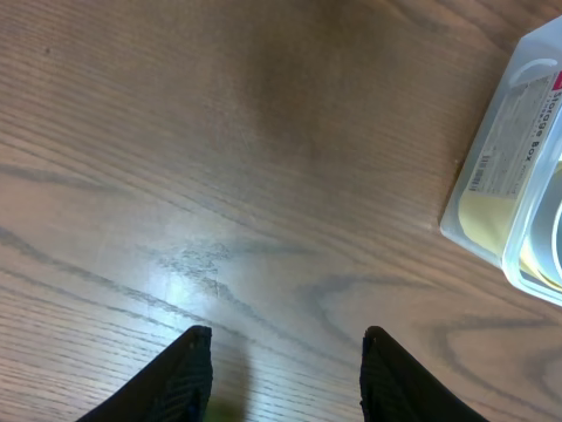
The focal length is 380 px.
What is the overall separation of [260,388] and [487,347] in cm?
19.3

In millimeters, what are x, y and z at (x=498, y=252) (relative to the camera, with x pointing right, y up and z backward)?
(121, -23, -212)

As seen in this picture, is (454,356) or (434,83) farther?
(454,356)

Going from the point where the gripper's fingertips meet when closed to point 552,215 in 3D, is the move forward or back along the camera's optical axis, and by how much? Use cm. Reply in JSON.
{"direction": "forward", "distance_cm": 9.6}

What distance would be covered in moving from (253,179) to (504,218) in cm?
16.3

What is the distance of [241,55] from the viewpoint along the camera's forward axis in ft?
0.88

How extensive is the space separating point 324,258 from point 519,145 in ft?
0.49

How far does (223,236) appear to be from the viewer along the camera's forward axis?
0.930 ft

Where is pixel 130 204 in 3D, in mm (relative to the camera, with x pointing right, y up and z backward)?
(-109, 5, -274)

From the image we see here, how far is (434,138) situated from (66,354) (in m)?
0.32

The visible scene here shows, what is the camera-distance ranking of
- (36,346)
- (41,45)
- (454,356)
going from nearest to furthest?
(41,45), (36,346), (454,356)

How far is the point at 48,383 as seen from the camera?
0.29 m

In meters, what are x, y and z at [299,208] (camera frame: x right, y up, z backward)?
(0.013, 0.002, -0.286)

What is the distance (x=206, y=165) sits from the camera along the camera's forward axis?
0.28 metres

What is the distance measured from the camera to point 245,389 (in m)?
0.30

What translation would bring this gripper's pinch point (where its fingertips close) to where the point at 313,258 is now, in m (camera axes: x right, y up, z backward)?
(0.026, -0.002, -0.198)

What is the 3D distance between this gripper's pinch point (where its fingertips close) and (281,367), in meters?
0.23

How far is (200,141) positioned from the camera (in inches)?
10.73

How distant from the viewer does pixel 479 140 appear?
0.28 metres

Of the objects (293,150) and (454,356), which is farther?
(454,356)

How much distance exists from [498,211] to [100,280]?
27.2cm

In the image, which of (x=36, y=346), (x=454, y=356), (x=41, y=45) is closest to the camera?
(x=41, y=45)

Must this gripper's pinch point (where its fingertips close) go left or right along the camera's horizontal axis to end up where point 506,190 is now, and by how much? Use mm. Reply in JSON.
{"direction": "right", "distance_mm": 133}

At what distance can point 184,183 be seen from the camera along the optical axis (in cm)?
27.6

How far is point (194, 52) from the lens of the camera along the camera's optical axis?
26.4 cm

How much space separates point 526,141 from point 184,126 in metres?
0.22

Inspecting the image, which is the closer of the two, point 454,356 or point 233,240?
point 233,240
